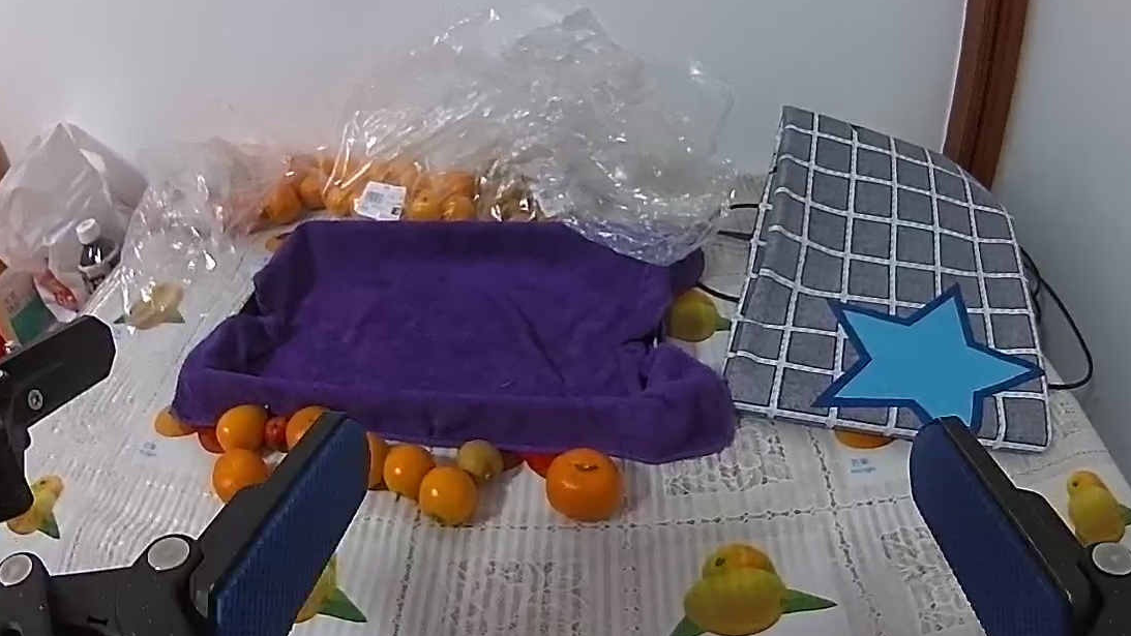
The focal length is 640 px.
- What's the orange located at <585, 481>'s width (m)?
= 0.041
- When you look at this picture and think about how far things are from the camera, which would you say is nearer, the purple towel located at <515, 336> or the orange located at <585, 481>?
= orange
